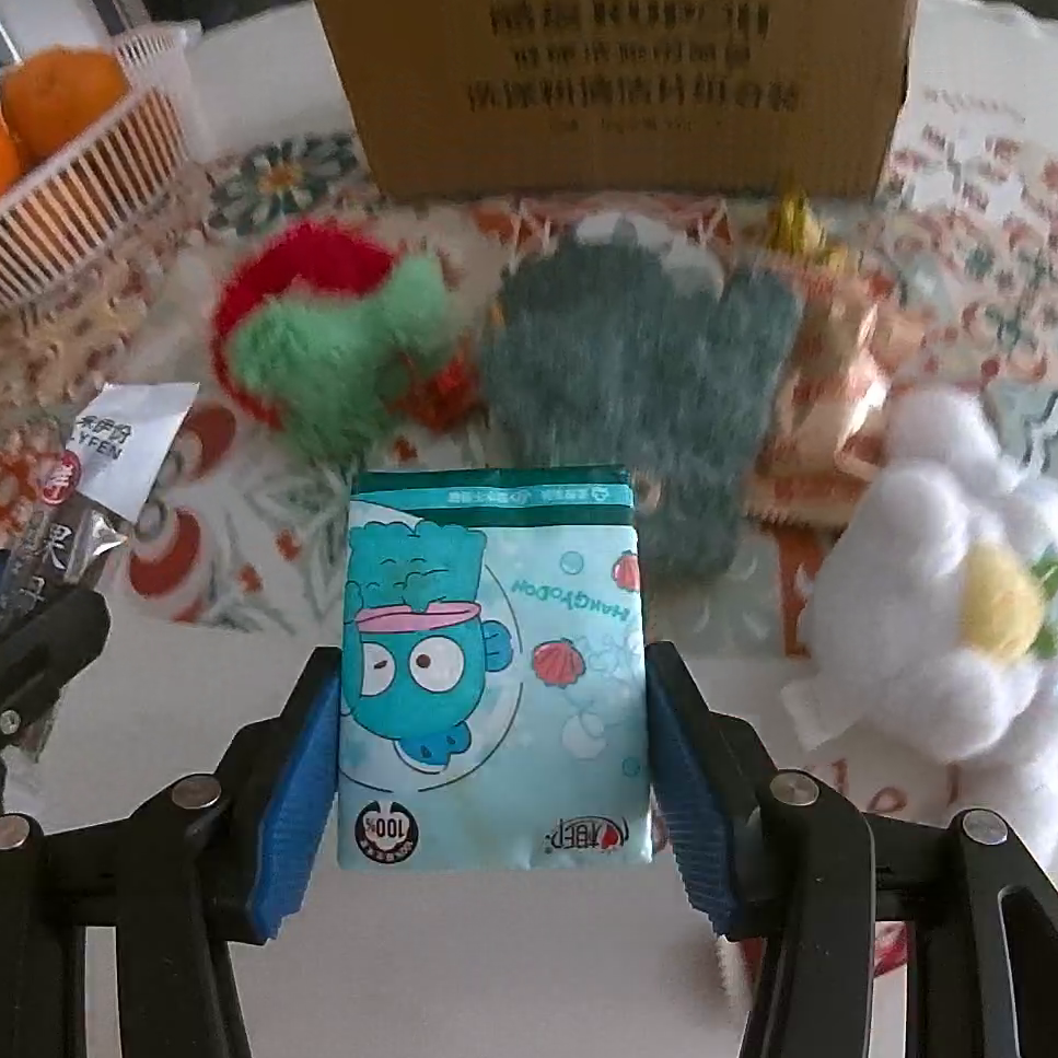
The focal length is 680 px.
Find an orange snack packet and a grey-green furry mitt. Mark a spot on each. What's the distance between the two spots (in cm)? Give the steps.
Orange snack packet: pixel (833, 402), depth ≈ 17.6 cm
Grey-green furry mitt: pixel (636, 380), depth ≈ 17.3 cm
Difference across the image ≈ 6.1 cm
Depth difference = 17.6 - 17.3 = 0.3 cm
Straight-line distance = √(difference across the image² + depth difference²) = √(6.1² + 0.3²) = 6.1 cm
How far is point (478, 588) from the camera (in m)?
0.11
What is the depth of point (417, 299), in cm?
20.2
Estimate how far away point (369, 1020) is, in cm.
14.0
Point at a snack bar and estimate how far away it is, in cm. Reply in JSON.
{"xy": [89, 489], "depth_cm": 13.3}
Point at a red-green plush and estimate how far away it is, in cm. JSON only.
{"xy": [329, 358], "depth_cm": 19.1}
